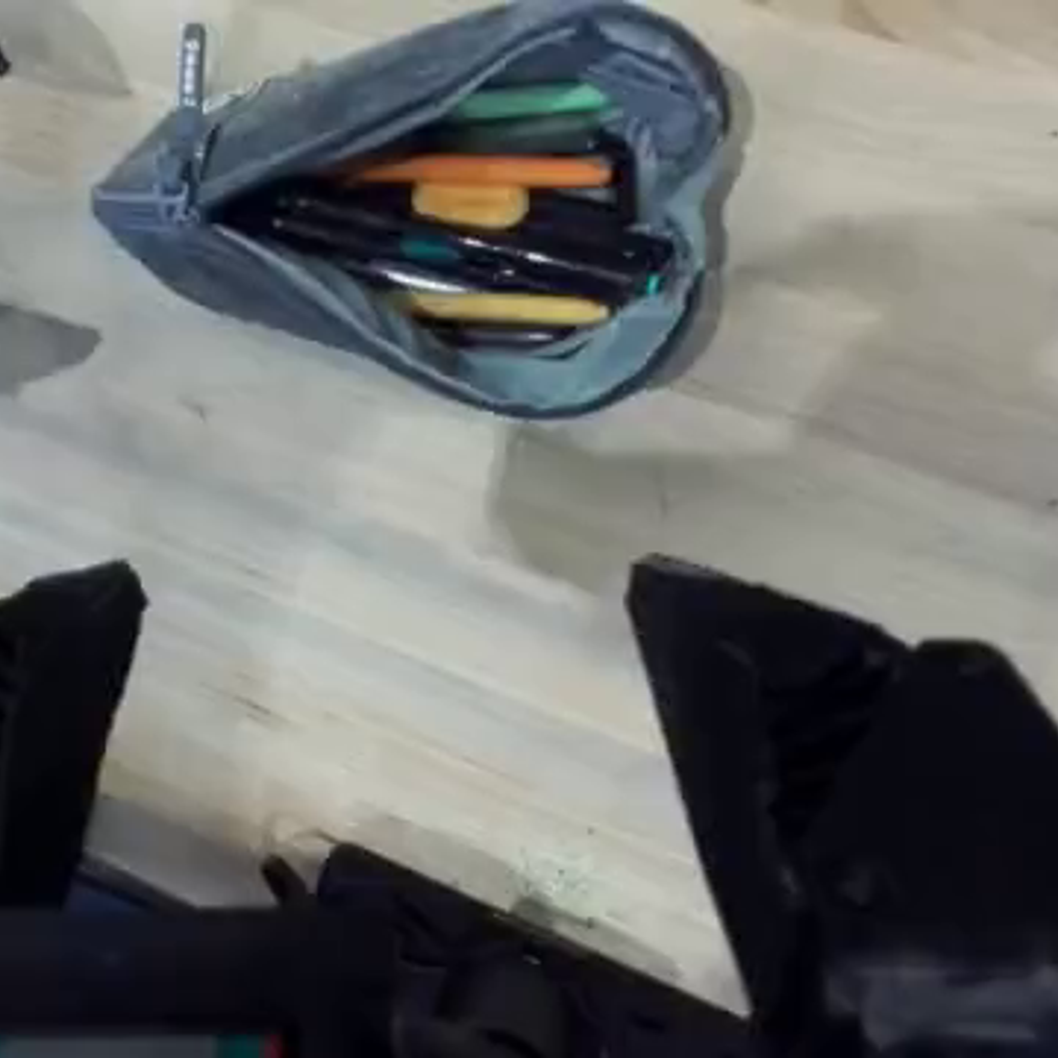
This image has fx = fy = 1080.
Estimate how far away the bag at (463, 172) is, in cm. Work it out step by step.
True size ≈ 16.9 cm
Endpoints: (247, 92), (707, 263)
Apparent size = √((707 − 247)² + (263 − 92)²) = 491 px
Depth = focal length × true size / apparent size = 1080 × 16.9 / 491 = 37.2 cm
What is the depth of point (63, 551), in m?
0.509
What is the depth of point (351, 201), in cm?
39.0
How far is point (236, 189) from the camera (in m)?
0.353
